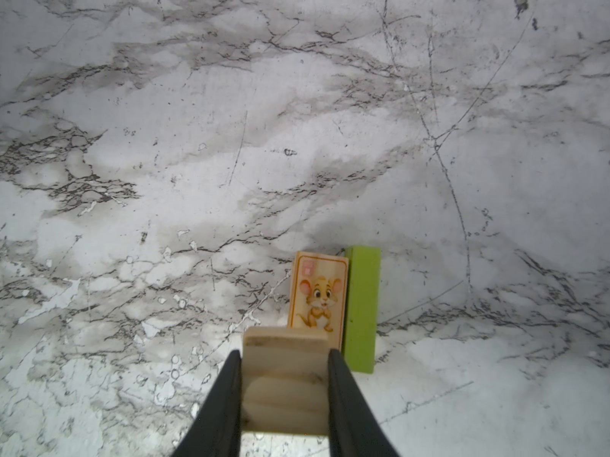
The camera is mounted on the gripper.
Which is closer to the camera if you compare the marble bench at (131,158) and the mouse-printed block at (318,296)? The mouse-printed block
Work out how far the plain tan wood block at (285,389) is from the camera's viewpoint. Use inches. 3.4 inches
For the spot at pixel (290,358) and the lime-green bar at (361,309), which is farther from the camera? The lime-green bar at (361,309)
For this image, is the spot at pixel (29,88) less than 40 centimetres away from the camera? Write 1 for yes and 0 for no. 1
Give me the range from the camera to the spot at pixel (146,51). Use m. 0.190 metres
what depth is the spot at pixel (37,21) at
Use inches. 7.6 inches
